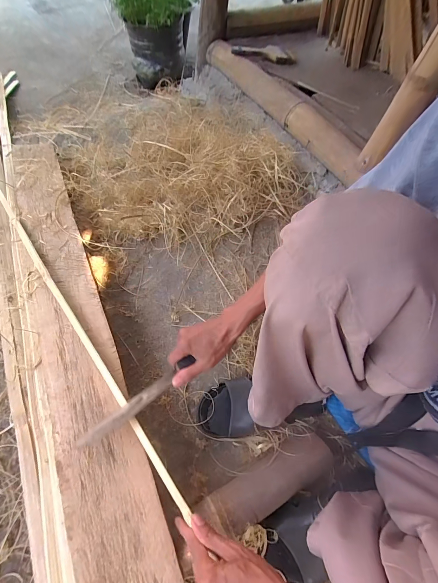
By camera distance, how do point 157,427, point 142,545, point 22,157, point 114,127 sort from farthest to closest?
point 114,127 → point 22,157 → point 157,427 → point 142,545

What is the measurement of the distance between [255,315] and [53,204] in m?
0.57

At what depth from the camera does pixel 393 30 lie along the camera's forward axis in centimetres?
99.7

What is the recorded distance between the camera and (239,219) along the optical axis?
799mm

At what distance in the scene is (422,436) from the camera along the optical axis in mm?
332

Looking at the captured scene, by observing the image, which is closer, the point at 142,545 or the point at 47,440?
the point at 142,545

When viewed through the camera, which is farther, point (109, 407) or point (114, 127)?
point (114, 127)

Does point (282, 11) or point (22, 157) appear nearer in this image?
point (22, 157)

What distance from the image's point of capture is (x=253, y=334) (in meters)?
0.64

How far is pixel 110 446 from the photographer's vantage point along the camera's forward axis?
405mm

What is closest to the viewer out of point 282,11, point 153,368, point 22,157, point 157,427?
point 157,427

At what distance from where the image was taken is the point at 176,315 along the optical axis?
2.124 ft

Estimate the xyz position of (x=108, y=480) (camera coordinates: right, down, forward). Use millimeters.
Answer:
(-163, 276, 383)

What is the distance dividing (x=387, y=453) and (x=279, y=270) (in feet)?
1.02

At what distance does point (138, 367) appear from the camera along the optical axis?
1.911 ft

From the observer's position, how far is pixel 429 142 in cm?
23.9

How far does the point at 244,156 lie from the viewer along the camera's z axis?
2.667ft

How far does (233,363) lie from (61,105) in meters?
1.22

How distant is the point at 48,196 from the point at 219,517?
2.534ft

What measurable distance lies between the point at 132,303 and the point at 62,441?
32.9cm

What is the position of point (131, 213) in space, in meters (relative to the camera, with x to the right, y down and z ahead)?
(-0.254, -0.219, 0.782)

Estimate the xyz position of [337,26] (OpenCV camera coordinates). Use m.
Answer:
(0.421, -0.966, 1.115)

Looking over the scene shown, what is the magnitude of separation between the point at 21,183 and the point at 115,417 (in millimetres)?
687
